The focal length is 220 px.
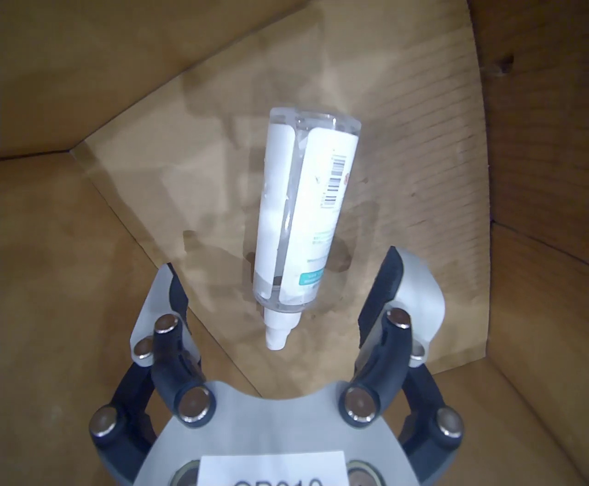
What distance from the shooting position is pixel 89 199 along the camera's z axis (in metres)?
0.128

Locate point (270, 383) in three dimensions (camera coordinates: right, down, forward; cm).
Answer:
(-1.6, 12.8, 21.2)

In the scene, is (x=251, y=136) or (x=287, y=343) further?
(x=287, y=343)

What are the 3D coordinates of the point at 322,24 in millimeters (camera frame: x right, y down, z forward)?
(17, -107, 97)

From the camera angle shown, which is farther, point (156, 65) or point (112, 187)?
point (112, 187)

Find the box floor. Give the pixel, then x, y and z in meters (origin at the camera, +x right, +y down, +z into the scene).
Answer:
[413,193], at (0.077, -0.033, 0.133)

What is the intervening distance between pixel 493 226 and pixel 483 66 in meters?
0.094

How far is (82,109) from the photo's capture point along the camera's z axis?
0.306 ft

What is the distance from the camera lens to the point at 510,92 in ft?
0.306

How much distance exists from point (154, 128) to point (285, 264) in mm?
103

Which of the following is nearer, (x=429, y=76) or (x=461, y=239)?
(x=429, y=76)

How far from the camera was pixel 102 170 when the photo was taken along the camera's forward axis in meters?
0.128

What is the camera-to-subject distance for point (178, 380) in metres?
0.065

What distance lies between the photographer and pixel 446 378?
0.184 meters

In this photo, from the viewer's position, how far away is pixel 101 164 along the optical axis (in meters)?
0.126

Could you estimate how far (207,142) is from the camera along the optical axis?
4.73 inches

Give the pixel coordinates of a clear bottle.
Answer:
[301, 216]

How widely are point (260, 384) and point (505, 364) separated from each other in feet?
0.678

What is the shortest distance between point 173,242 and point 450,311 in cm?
21.4
